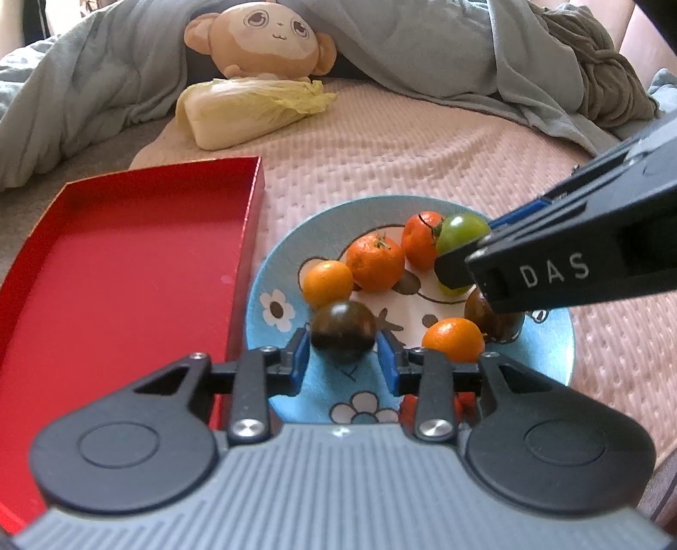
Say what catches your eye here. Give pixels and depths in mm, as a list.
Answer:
- blue cartoon plate (268,294): 191 mm
- dark brown tomato (344,331): 157 mm
- monkey plush (260,39): 342 mm
- green tomato (460,230): 153 mm
- napa cabbage (251,108): 316 mm
- empty red tray (121,273): 219 mm

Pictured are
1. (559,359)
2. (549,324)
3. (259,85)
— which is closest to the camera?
(559,359)

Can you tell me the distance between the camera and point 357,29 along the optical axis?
38.8 cm

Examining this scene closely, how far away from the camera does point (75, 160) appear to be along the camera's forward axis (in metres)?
0.362

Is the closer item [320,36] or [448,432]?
[448,432]

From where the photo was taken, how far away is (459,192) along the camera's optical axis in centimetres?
28.7

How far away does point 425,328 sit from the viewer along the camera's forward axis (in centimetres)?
19.9

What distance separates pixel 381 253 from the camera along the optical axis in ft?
0.657

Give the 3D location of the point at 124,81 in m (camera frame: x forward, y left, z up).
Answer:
(0.370, 0.360, 0.316)

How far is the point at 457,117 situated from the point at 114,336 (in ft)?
1.559

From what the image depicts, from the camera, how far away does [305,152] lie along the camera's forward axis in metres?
0.319

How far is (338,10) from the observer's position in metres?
0.374

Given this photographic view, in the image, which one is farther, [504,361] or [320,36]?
[320,36]

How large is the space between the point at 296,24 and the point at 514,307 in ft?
1.607

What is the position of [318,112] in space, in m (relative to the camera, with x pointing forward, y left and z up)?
(0.385, 0.027, 0.214)

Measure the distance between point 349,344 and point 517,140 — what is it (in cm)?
37.5

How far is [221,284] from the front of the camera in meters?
0.216

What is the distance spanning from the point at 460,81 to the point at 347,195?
1.077ft
